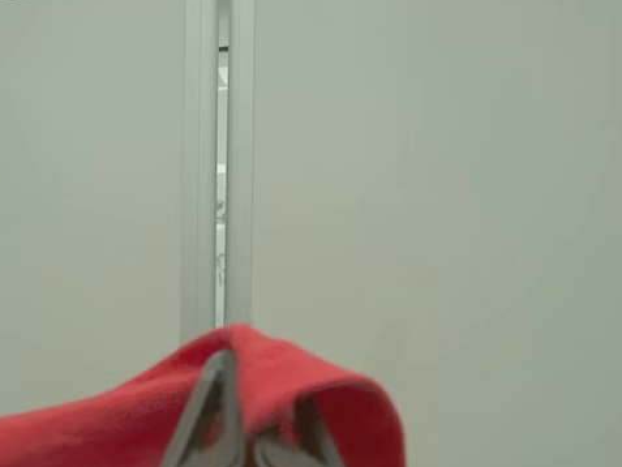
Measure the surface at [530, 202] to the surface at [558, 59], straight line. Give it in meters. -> ~0.161 meters
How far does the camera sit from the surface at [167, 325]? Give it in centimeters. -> Looks like 69.9 centimeters.
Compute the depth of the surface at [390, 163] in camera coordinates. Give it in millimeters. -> 734 millimeters or so.
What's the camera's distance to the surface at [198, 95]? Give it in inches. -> 30.3 inches.
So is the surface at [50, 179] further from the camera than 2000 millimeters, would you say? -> nope
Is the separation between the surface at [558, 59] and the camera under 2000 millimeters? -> yep
